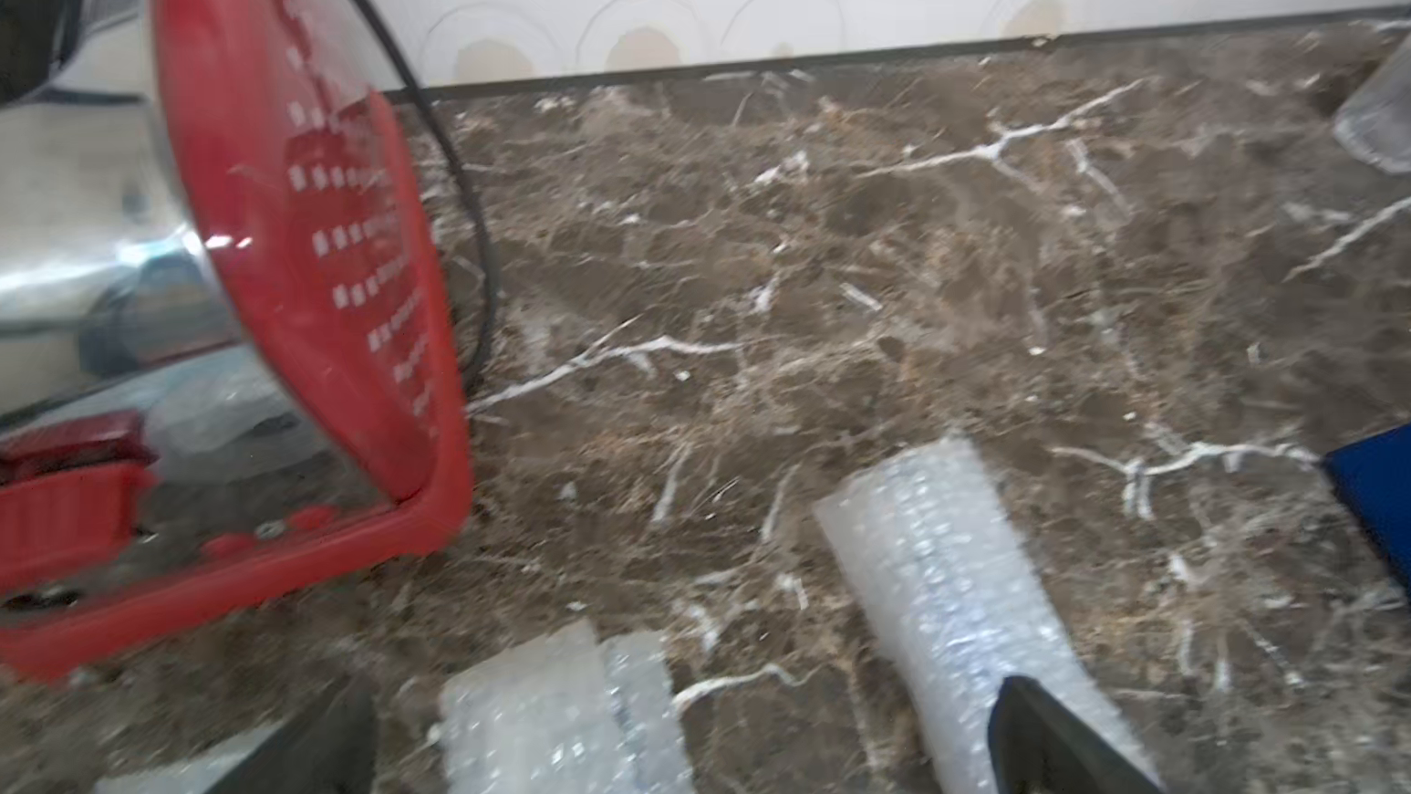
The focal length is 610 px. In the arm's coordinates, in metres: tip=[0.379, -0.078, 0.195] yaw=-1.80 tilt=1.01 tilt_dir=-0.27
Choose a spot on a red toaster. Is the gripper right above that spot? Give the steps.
Red toaster: pixel (290, 193)
Where the gripper would land: (654, 735)
Gap right in the picture: about -0.104 m
Gap up in the picture: about 0.114 m
Picture right, in the arm's axes = (cos(yaw), sin(yaw)) = (cos(-1.80), sin(-1.80)) = (-0.227, -0.974)
Picture up, in the arm's axes = (-sin(yaw), cos(yaw)) = (0.974, -0.227)
Move = gap right * picture right + gap up * picture up = -0.104 * (-0.227, -0.974) + 0.114 * (0.974, -0.227) = (0.135, 0.075) m
New position = tip + move = (0.379, -0.078) + (0.135, 0.075) = (0.514, -0.003) m
Length of the move = sqrt(0.135^2 + 0.075^2) = 0.154 m
Lined up (within 0.02 m)? 0.154 >= 0.02, so no
